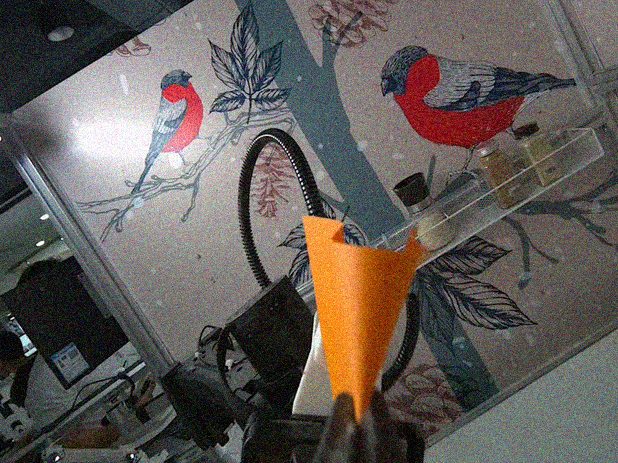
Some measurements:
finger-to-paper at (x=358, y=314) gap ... 1 in
